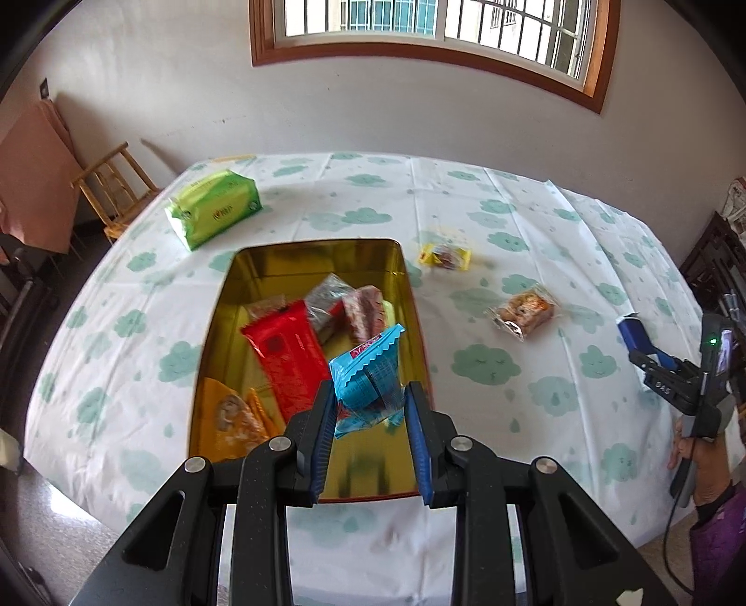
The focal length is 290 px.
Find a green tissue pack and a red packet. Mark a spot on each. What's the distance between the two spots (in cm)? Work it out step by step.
Green tissue pack: pixel (215, 207), depth ≈ 34.2 cm
Red packet: pixel (284, 354), depth ≈ 22.3 cm
Difference across the image ≈ 23.9 cm
Depth difference = 34.2 − 22.3 = 11.9 cm
Distance = √(difference across the image² + depth difference²) = √(23.9² + 11.9²) = 26.7 cm
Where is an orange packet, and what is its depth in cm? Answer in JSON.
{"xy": [233, 419], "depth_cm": 18.9}
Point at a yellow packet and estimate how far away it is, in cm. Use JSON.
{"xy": [445, 256], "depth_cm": 32.0}
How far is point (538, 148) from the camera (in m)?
0.98
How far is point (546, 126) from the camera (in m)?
0.88
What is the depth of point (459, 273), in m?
0.33
